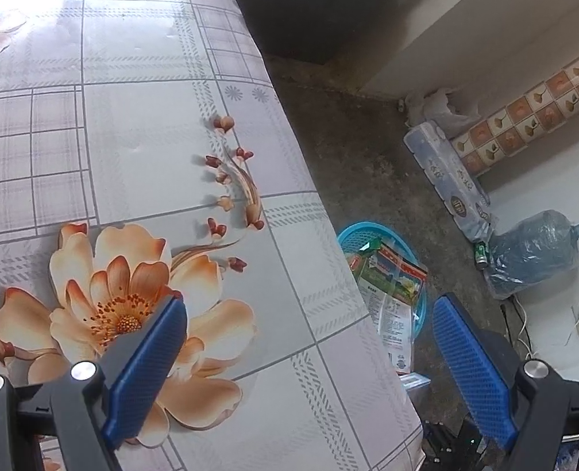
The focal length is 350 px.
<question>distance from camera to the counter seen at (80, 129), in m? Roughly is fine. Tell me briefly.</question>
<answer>Roughly 0.17 m from the viewpoint.</answer>
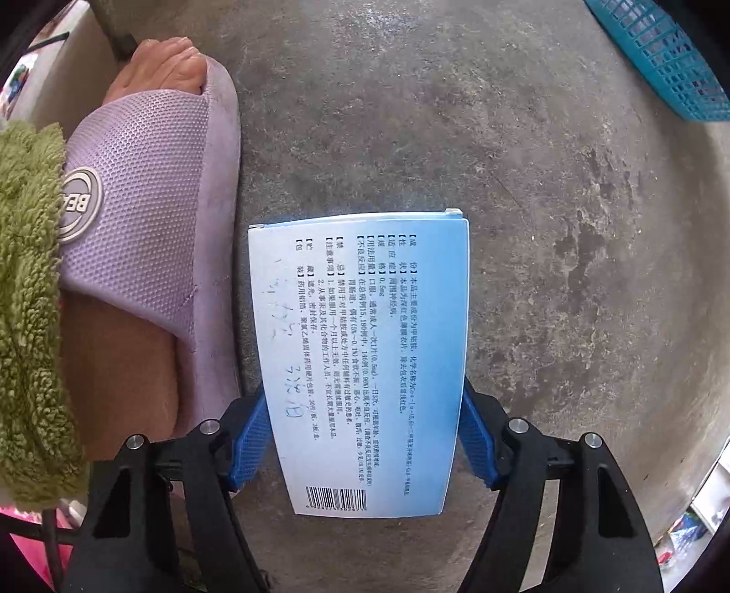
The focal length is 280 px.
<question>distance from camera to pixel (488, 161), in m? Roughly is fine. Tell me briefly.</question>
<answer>Roughly 0.09 m from the viewpoint.</answer>
